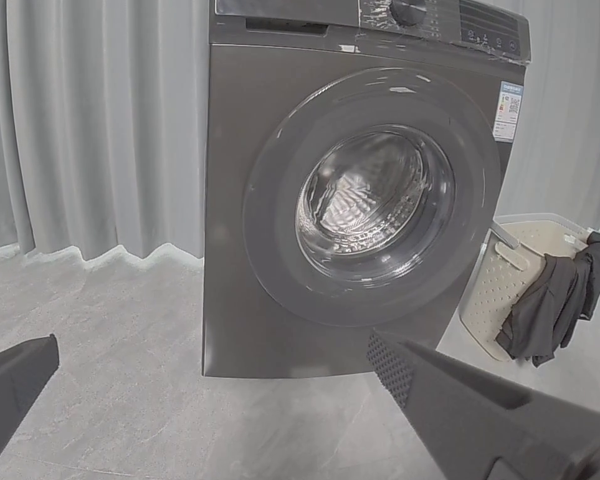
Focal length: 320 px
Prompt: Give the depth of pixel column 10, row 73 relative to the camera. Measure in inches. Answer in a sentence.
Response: The distance from the camera to pixel column 10, row 73 is 24.3 inches.

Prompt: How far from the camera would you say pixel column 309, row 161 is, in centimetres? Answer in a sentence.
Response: The depth of pixel column 309, row 161 is 48.7 centimetres.

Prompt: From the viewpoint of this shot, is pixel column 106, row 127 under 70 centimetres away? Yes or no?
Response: No

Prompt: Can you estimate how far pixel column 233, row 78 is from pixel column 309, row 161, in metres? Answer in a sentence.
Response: Measured in 3D, the distance from pixel column 309, row 161 to pixel column 233, row 78 is 0.167 metres.

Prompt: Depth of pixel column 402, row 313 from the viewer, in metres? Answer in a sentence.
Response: In this image, the depth of pixel column 402, row 313 is roughly 0.671 metres.

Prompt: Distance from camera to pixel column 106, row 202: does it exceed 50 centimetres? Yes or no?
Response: Yes

